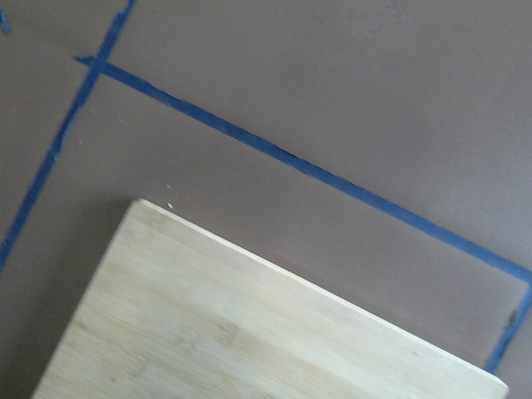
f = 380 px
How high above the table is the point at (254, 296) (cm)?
2.2
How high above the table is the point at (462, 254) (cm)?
0.0
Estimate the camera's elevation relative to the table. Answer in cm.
31.7
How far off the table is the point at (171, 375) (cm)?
2.2
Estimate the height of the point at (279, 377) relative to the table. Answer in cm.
2.2
